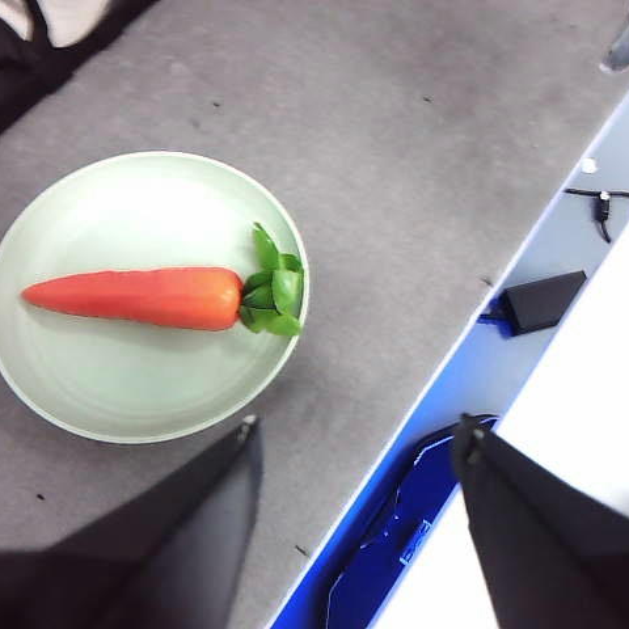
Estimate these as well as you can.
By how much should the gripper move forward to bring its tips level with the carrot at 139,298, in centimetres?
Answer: 23.7cm.
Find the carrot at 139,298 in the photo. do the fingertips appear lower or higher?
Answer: Lower.
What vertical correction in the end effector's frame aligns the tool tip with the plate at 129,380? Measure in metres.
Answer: Down 0.101m.
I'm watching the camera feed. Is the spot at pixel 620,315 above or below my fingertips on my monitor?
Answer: Above.
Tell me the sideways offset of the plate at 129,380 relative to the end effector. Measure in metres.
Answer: Left 0.147m.
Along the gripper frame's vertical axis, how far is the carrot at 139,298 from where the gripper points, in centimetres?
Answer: Down 4.9cm.
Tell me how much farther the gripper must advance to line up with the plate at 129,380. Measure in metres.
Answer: 0.228m.
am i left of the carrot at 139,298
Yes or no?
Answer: No.
